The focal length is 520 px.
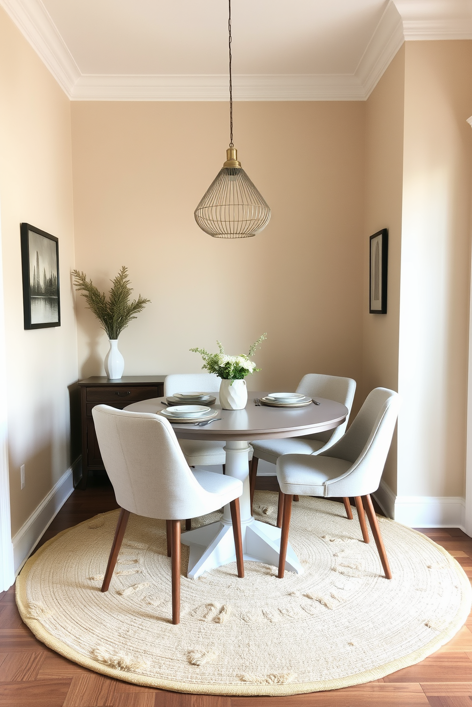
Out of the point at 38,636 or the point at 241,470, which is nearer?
the point at 38,636

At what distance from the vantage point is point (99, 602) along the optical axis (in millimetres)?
2258

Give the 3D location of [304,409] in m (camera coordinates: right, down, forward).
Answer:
(0.35, 0.29, 2.64)

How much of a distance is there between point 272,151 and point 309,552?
290 centimetres

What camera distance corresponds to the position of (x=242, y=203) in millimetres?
4098

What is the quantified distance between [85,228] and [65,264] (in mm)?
406

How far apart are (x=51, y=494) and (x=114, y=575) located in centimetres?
98

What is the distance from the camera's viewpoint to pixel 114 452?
2.14 metres

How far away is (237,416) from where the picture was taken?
247 centimetres

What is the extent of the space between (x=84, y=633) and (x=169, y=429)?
874 mm

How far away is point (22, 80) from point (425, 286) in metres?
2.56

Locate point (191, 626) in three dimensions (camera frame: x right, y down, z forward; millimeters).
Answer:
(-179, 1087, 2076)

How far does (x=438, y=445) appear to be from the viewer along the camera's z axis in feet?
10.2

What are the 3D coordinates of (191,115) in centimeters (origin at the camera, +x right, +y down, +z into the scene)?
(-33, -181, 396)

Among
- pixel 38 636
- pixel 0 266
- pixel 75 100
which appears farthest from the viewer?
pixel 75 100

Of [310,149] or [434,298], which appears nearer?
[434,298]

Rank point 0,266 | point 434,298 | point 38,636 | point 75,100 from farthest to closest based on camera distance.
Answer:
point 75,100
point 434,298
point 0,266
point 38,636

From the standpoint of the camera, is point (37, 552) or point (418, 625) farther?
point (37, 552)

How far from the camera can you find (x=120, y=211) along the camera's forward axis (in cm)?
401

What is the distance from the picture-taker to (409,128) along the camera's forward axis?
2.99 meters

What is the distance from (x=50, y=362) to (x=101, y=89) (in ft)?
6.94

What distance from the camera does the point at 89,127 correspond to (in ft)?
13.0

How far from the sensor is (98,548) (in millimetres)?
2785
